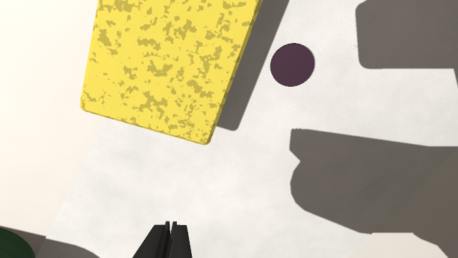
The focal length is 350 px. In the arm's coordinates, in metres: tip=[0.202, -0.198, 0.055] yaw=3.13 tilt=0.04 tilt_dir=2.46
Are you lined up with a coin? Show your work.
Coin: pixel (292, 64)
Spot straight below the gripper: (189, 120)
Offset right in the picture ≈ 0.057 m
Offset up in the picture ≈ 0.021 m
Picture right, in the arm's axes = (cos(yaw), sin(yaw)) = (cos(3.13), sin(3.13)) = (-1.000, 0.012)
Picture up, in the arm's axes = (-sin(yaw), cos(yaw)) = (-0.012, -1.000)
Move = offset right × picture right + offset up × picture up = 0.057 × (-1.000, 0.012) + 0.021 × (-0.012, -1.000) = (-0.057, -0.020) m
Goal = tip + move = (0.202, -0.198) + (-0.057, -0.020) = (0.145, -0.218) m
Distance to move = √((-0.057)² + (-0.020)²) = 0.060 m
Lined up (within 0.02 m)? 0.060 ≥ 0.02, so no
